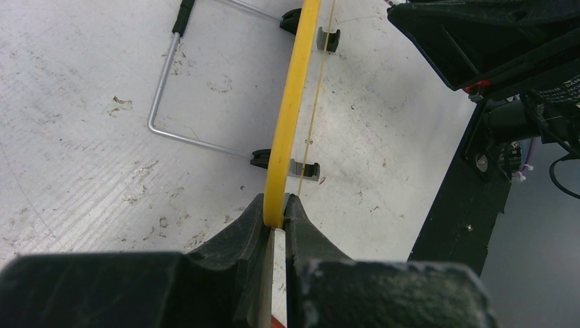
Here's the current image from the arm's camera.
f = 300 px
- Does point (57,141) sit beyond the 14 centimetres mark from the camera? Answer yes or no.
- yes
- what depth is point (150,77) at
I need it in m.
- Around 0.259 metres.
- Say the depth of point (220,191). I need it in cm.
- Close to 27.4 centimetres.
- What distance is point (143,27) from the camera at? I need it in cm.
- I'd say 26.2 centimetres.
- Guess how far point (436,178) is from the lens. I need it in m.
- The camera is 0.411 metres from point (436,178).
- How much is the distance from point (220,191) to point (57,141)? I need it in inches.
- They're about 5.2 inches apart.
